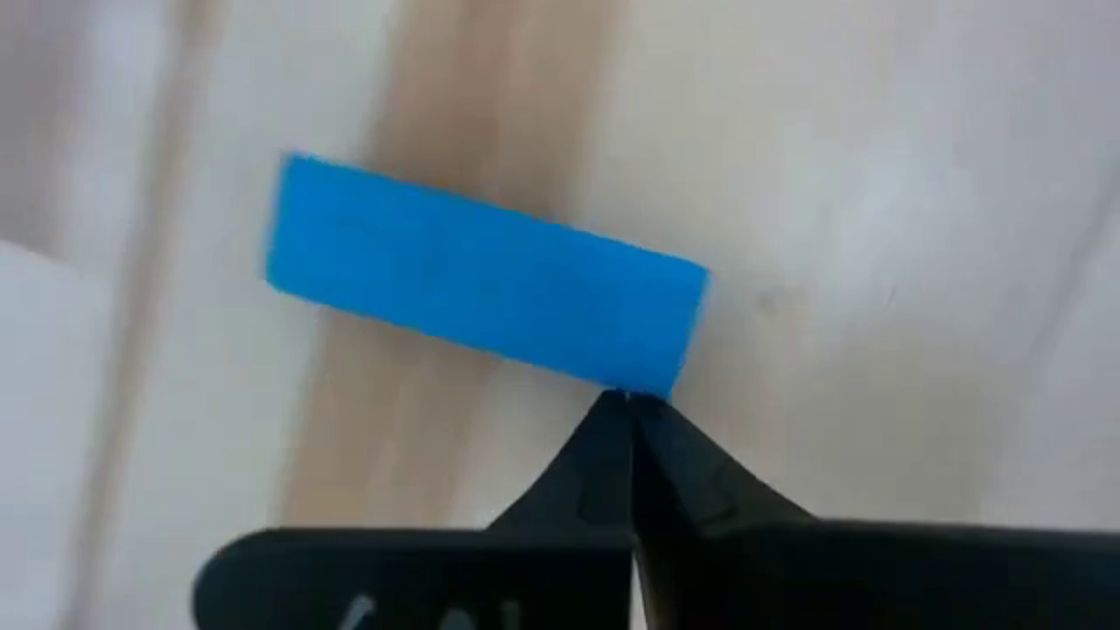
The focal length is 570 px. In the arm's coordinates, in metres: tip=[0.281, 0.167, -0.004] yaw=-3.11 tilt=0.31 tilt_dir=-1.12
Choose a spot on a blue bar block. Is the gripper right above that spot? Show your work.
Blue bar block: at (508, 282)
Going straight down, the gripper lands at: (623, 406)
Offset right in the picture ≈ -0.018 m
Offset up in the picture ≈ 0.026 m
Picture right, in the arm's axes = (cos(yaw), sin(yaw)) = (cos(-3.11), sin(-3.11)) = (-1.000, -0.032)
Picture up, in the arm's axes = (-sin(yaw), cos(yaw)) = (0.032, -1.000)
Move = offset right · picture right + offset up · picture up = -0.018 · (-1.000, -0.032) + 0.026 · (0.032, -1.000) = (0.019, -0.025) m
Goal = tip + move = (0.281, 0.167) + (0.019, -0.025) = (0.300, 0.142) m
Length of the move = √(0.019² + (-0.025)²) = 0.031 m
Lined up (within 0.02 m)? 0.031 ≥ 0.02, so no
